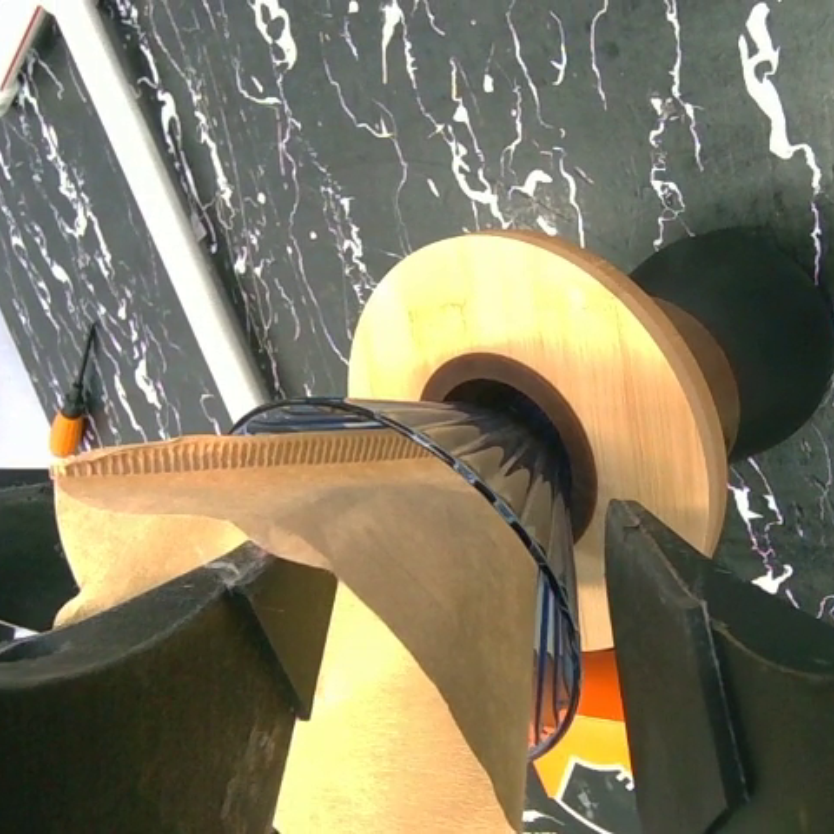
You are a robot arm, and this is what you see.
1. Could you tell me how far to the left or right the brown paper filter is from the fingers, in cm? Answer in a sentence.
For the fingers to line up with the brown paper filter, the hand should shift 1 cm to the left.
